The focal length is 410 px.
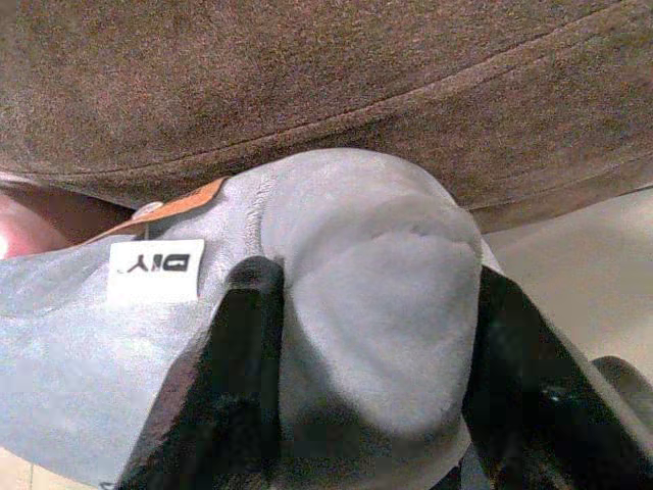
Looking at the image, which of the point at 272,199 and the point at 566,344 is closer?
the point at 566,344

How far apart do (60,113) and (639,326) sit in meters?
0.427

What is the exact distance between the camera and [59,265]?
156 millimetres

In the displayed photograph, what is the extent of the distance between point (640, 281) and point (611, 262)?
0.025 meters

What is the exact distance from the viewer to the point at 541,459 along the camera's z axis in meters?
0.059

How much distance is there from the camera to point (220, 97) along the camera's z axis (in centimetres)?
13.2

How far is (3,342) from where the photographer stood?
0.481 ft

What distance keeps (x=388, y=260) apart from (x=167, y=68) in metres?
0.108

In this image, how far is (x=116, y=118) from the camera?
0.482 feet

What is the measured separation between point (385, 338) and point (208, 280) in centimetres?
6.3

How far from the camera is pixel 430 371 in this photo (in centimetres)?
6.5

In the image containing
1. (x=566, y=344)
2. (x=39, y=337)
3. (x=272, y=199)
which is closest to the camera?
(x=566, y=344)

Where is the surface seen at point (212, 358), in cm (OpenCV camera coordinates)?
(-1.8, 1.9, 6.4)

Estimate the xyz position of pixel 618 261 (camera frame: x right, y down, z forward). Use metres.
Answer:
(0.256, 0.019, 0.359)

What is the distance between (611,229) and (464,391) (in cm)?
38.1

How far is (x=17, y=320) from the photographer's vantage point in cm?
14.6

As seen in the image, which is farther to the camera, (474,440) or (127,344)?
(127,344)

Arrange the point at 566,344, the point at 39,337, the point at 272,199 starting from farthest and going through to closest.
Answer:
1. the point at 39,337
2. the point at 272,199
3. the point at 566,344

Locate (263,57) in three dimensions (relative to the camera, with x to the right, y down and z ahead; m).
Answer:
(-0.019, -0.055, 0.123)

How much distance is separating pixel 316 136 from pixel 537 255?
0.324 meters

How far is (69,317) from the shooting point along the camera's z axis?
13.2 cm

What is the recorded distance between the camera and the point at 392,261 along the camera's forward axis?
6.4 cm

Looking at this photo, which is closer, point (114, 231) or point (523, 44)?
point (523, 44)
